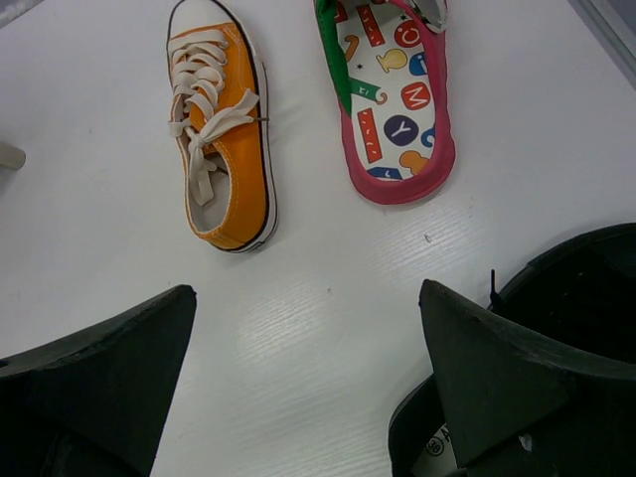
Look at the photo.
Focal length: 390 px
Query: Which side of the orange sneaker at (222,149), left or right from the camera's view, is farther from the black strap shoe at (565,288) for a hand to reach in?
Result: left
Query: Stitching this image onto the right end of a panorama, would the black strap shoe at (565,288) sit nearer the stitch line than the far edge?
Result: no
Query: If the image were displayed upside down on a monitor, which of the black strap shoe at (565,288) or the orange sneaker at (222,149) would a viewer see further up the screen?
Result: the black strap shoe
